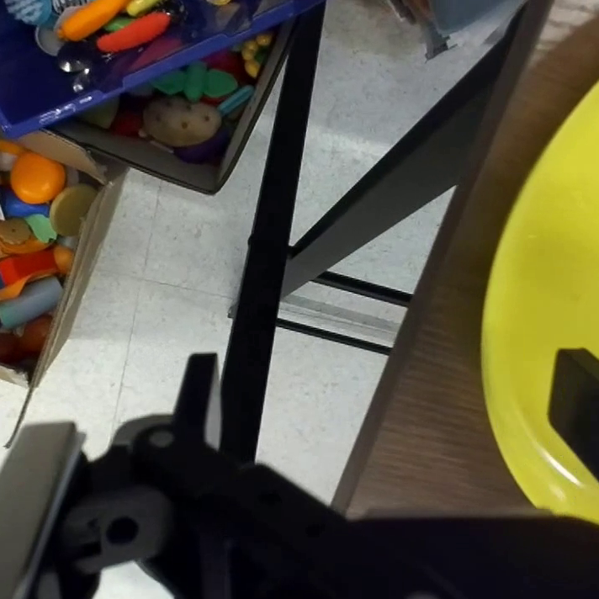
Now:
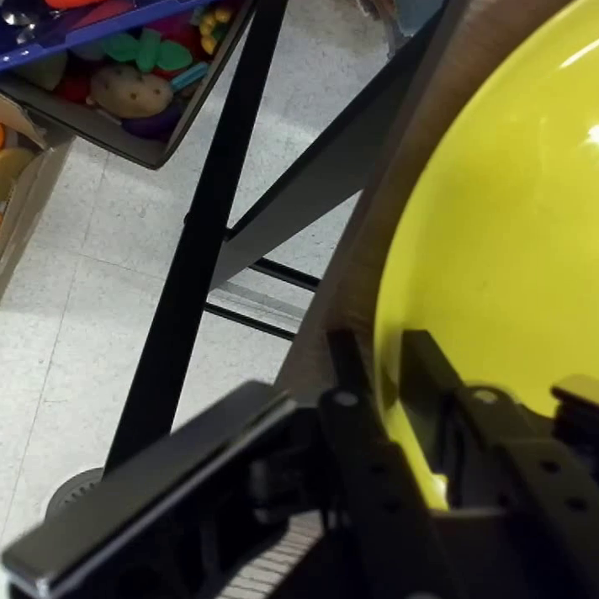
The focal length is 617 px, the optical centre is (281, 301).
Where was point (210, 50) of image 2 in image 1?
[254, 73]
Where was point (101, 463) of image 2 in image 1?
hidden
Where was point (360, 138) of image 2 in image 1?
[428, 160]
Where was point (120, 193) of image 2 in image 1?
[175, 217]
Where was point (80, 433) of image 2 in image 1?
hidden
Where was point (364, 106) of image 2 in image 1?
[432, 132]
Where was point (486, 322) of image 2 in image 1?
[578, 335]
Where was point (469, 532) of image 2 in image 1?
on the gripper
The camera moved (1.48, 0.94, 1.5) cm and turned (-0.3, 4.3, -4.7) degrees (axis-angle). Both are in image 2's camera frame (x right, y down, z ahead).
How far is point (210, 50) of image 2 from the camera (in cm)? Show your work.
Same point in image 1: (254, 73)
Lens distortion: small
Without the rotation = (254, 73) rotated by (0.3, -4.3, 4.7) degrees = (226, 65)
Shift in x = 226 - 210 = 16 px
Pixels from centre = 226 - 281 = -55 px
Depth = (focal length · move right - pixels from centre · move ahead) / shift = (617 · 1.48 - (-55) · 1.5) / 16 = (913.16 - (-82.5)) / 16 = 995.66 / 16 = 62.2 cm
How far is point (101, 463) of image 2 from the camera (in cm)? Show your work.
Same point in image 1: hidden, so can't triangulate
Depth by eye ≈ 95.5 cm
